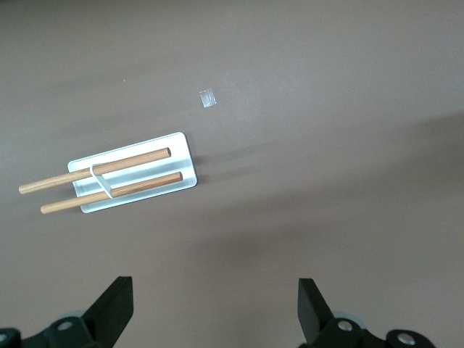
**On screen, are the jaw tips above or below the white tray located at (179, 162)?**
In the picture, the jaw tips are below the white tray located at (179, 162).

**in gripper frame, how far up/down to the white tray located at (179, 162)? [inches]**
For the arm to point straight at the white tray located at (179, 162), its up/down shift in the tool frame is 2.2 inches up.

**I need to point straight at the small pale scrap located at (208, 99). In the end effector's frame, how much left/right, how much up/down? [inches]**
It's 1.5 inches to the left and 6.8 inches up.

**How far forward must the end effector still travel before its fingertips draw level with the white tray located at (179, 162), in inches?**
Still 14.6 inches.

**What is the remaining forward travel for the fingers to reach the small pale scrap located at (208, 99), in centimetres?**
Looks like 37.0 centimetres.

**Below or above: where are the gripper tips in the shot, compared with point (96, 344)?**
The gripper tips appear above point (96, 344) in the shot.

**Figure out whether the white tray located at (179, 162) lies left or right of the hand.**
Left, that's it.

